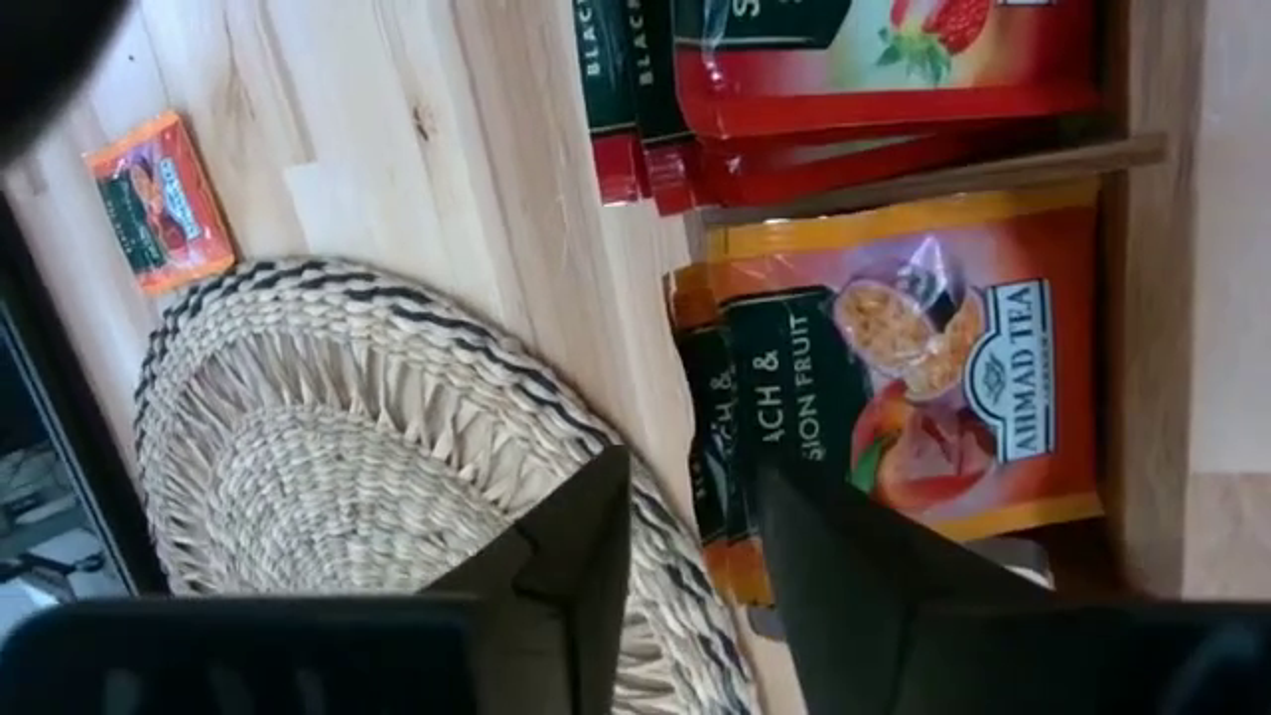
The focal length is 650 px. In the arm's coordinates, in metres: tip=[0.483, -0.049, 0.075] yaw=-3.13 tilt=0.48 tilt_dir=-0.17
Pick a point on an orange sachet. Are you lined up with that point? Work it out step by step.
Orange sachet: pixel (904, 378)
Spot straight below the gripper: (718, 457)
Offset right in the picture ≈ 0.029 m
Offset up in the picture ≈ 0.017 m
Picture right, in the arm's axes = (cos(yaw), sin(yaw)) = (cos(-3.13), sin(-3.13)) = (-1.000, -0.012)
Picture up, in the arm's axes = (-sin(yaw), cos(yaw)) = (0.012, -1.000)
Move = offset right · picture right + offset up · picture up = 0.029 · (-1.000, -0.012) + 0.017 · (0.012, -1.000) = (-0.029, -0.017) m
New position = tip + move = (0.483, -0.049) + (-0.029, -0.017) = (0.454, -0.066) m
Length of the move = √((-0.029)² + (-0.017)²) = 0.034 m
Lined up (within 0.02 m)? 0.034 ≥ 0.02, so no
